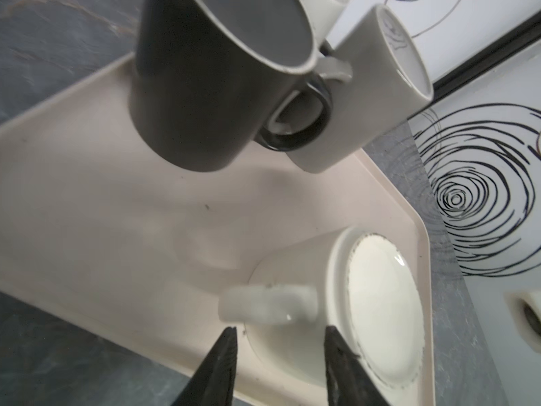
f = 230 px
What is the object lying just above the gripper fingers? A white mug on its side
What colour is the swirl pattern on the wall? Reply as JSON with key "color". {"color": "black"}
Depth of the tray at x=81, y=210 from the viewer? The camera is 0.124 metres from the tray at x=81, y=210.
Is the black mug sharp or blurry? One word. Blurry
